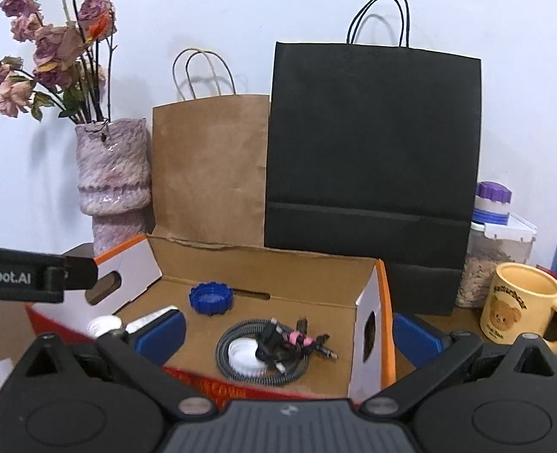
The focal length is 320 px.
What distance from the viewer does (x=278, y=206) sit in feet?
1.269

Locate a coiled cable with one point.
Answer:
(266, 346)

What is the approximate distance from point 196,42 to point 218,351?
47.1 centimetres

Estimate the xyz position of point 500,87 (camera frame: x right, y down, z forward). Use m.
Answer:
(0.342, -0.221, 0.370)

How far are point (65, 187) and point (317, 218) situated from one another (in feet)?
1.955

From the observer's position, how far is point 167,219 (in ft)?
1.624

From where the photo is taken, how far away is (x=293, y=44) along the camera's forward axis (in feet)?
1.109

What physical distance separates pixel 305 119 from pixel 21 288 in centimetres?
32.9

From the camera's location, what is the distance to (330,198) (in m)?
0.371

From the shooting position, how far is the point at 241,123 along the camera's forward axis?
0.424 m

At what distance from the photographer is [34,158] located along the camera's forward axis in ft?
2.032

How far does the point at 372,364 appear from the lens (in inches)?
8.72

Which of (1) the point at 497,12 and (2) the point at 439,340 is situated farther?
(1) the point at 497,12

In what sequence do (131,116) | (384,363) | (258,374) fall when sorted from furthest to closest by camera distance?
(131,116), (258,374), (384,363)

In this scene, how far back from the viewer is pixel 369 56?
319 millimetres

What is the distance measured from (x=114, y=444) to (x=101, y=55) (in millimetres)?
687

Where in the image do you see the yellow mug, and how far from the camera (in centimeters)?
(518, 307), 26.7 centimeters

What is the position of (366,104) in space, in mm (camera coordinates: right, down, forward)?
(99, -140, 334)
